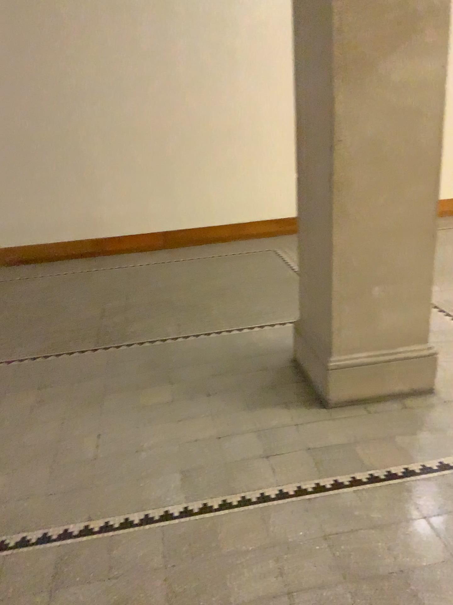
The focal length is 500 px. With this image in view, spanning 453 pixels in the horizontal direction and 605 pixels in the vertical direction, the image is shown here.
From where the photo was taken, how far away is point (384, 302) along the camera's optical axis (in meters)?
2.56

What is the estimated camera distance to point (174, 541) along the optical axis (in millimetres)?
1905

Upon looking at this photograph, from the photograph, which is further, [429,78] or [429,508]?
[429,78]

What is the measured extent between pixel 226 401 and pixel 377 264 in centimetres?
111

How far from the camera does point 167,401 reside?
2854mm

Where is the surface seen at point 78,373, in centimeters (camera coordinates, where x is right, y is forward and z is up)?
(-96, 325, -50)

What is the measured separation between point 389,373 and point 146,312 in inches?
86.0

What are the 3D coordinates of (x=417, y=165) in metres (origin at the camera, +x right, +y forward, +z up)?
(0.89, 2.33, 0.61)

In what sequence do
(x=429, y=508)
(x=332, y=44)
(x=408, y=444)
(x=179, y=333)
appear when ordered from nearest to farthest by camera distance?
(x=429, y=508) → (x=332, y=44) → (x=408, y=444) → (x=179, y=333)

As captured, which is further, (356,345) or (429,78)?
(356,345)

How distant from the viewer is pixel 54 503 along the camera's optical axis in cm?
215

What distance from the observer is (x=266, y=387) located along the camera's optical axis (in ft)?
9.57

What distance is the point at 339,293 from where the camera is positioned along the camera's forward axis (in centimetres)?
250

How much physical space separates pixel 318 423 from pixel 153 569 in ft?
3.61

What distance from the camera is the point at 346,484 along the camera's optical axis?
212 centimetres

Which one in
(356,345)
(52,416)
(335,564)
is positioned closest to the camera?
(335,564)

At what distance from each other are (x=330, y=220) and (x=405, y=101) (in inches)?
23.9

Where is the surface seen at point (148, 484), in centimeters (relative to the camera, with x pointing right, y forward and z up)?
(-34, 221, -83)

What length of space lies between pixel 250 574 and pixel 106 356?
2006 mm

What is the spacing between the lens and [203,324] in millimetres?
3865

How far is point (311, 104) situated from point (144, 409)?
1.81m

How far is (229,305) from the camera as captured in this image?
420 centimetres

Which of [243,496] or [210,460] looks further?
[210,460]
